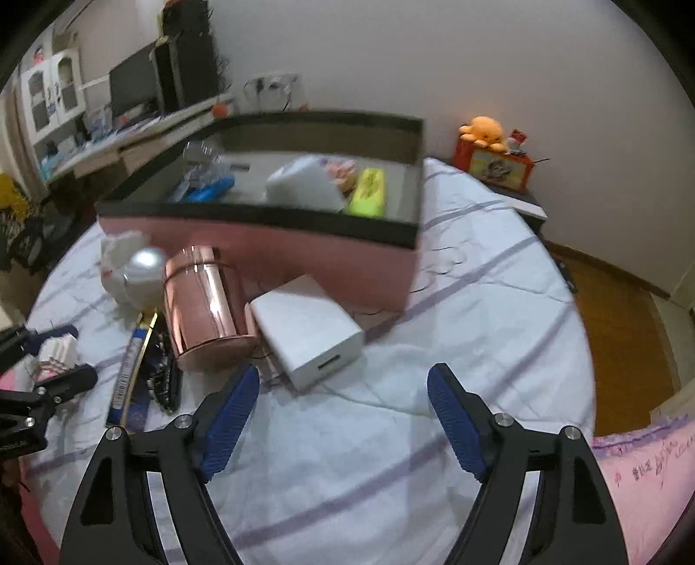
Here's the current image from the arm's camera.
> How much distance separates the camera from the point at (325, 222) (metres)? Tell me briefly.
The point at (325, 222) sits 0.118 m from the camera.
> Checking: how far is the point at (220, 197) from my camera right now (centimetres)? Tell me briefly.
In this image, the depth of the point at (220, 197) is roughly 23.1 cm.
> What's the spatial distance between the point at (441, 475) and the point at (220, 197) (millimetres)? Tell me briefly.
The real-world distance between the point at (441, 475) and the point at (220, 197) is approximately 277 mm.
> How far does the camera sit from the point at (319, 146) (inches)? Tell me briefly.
The point at (319, 146) has a depth from the camera of 11.5 in.
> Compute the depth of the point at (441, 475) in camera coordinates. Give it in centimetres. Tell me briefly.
From the lens, the point at (441, 475) is about 9.1 cm away.
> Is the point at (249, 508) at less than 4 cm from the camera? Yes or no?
No.
